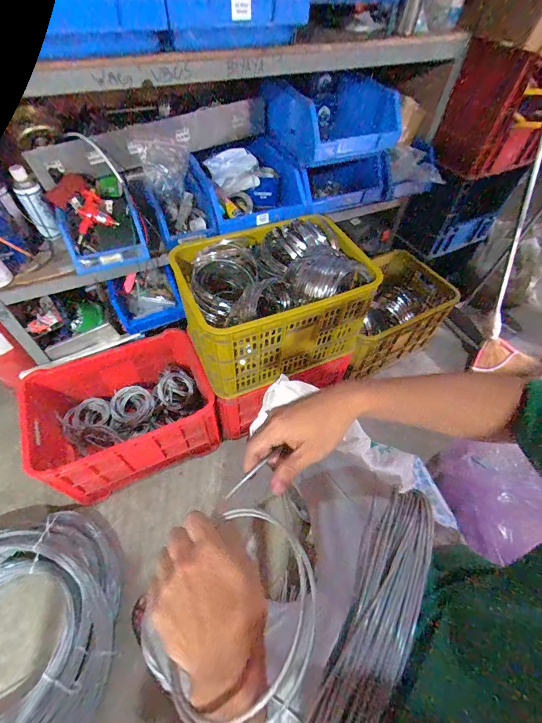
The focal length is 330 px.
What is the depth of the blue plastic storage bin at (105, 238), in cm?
94.4
